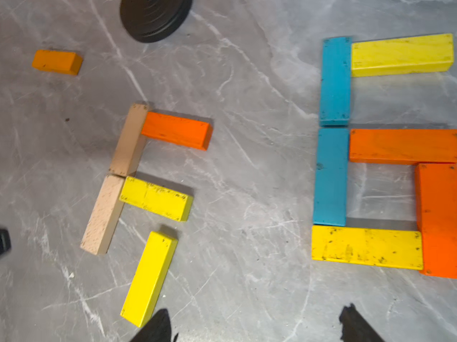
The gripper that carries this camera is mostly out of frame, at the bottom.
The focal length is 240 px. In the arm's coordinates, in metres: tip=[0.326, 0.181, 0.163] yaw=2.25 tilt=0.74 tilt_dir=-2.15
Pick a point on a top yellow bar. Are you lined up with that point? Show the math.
Top yellow bar: pixel (402, 54)
Spot straight below the gripper: (299, 276)
Offset right in the picture: about 0.109 m
Offset up in the picture: about 0.201 m
Picture right, in the arm's axes = (cos(yaw), sin(yaw)) = (cos(2.25), sin(2.25)) = (-0.628, 0.778)
Picture up, in the arm's axes = (-sin(yaw), cos(yaw)) = (-0.778, -0.628)
Move = offset right * picture right + offset up * picture up = 0.109 * (-0.628, 0.778) + 0.201 * (-0.778, -0.628) = (-0.225, -0.041) m
Target = tip + move = (0.326, 0.181) + (-0.225, -0.041) = (0.101, 0.140) m
Length of the move = sqrt((-0.225)^2 + (-0.041)^2) = 0.229 m
Lined up (within 0.02 m)? 0.229 >= 0.02, so no
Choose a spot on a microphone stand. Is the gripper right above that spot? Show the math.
Microphone stand: pixel (155, 7)
Spot straight below the gripper: (299, 276)
Offset right in the picture: about -0.186 m
Offset up in the picture: about 0.328 m
Picture right, in the arm's axes = (cos(yaw), sin(yaw)) = (cos(2.25), sin(2.25)) = (-0.628, 0.778)
Picture up, in the arm's axes = (-sin(yaw), cos(yaw)) = (-0.778, -0.628)
Move = offset right * picture right + offset up * picture up = -0.186 * (-0.628, 0.778) + 0.328 * (-0.778, -0.628) = (-0.138, -0.351) m
Target = tip + move = (0.326, 0.181) + (-0.138, -0.351) = (0.188, -0.170) m
Length of the move = sqrt((-0.138)^2 + (-0.351)^2) = 0.377 m
Lined up (within 0.02 m)? 0.377 >= 0.02, so no
